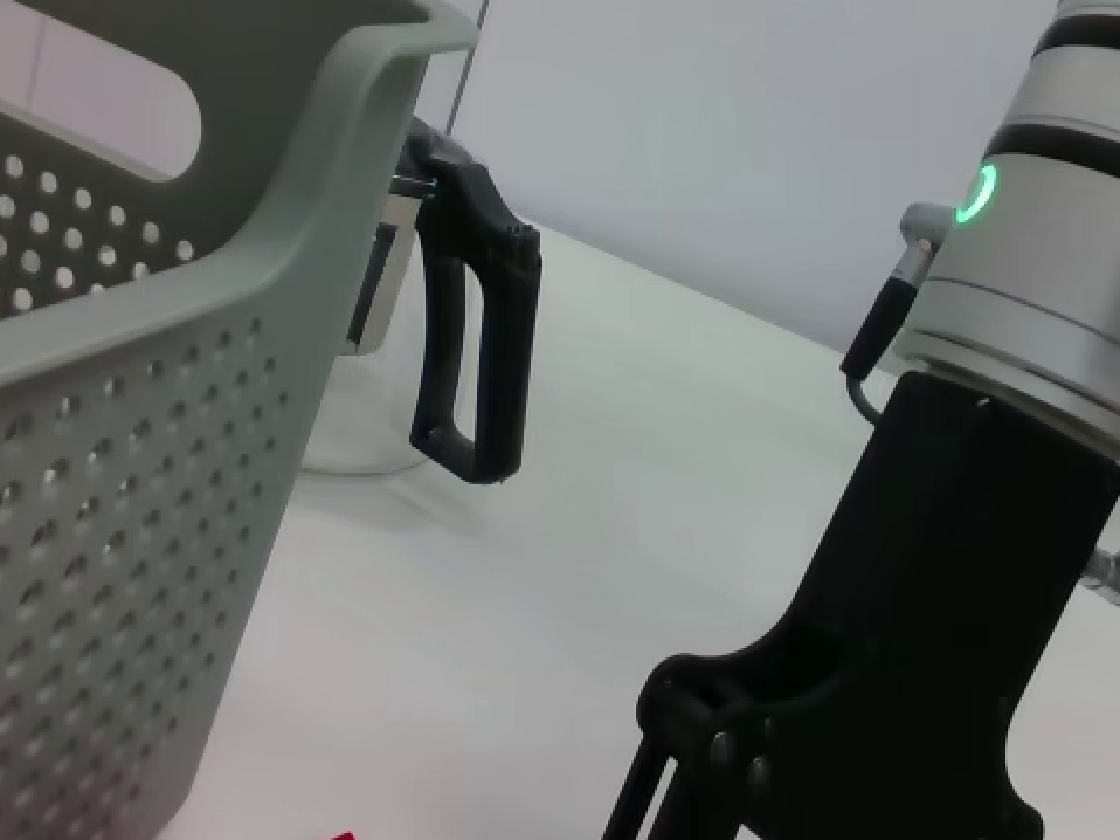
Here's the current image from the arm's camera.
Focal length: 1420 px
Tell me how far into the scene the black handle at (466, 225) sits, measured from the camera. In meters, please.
0.472 m
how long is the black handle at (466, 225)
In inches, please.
4.3 in
